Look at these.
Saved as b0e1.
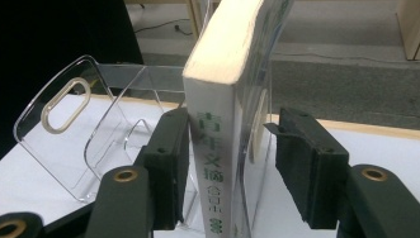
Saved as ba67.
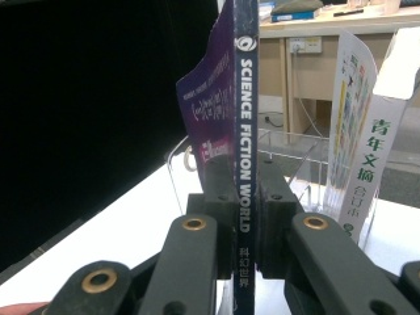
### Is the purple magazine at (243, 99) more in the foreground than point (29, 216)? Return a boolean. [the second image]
True

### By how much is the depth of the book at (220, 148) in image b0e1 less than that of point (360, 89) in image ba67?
14.6 cm.

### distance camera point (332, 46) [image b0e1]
163.8 cm.

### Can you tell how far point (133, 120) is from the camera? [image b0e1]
46.0 cm.

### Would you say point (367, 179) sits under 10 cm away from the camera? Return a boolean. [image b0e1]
True

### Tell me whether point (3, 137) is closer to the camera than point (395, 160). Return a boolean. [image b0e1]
False

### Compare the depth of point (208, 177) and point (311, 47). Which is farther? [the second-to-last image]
Point (311, 47).

